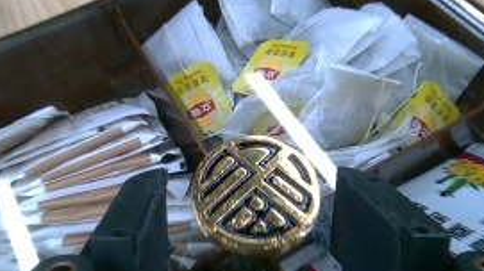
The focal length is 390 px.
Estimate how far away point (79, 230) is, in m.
0.133
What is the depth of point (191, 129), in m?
0.147
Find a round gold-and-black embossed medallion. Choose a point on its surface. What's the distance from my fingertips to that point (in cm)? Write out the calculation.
Where the fingertips would meet: pixel (247, 191), depth: about 11.2 cm
Round gold-and-black embossed medallion: pixel (256, 189), depth: about 9.5 cm
Ahead = object depth - fingertip depth = 9.5 - 11.2 = -1.7 cm
Right of the fingertips: about 0.1 cm
Down from the fingertips: about -0.1 cm
Distance = sqrt(ahead^2 + right^2 + down^2) = sqrt((-1.7)^2 + 0.1^2 + (-0.1)^2) = 1.7 cm
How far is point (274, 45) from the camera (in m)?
0.177
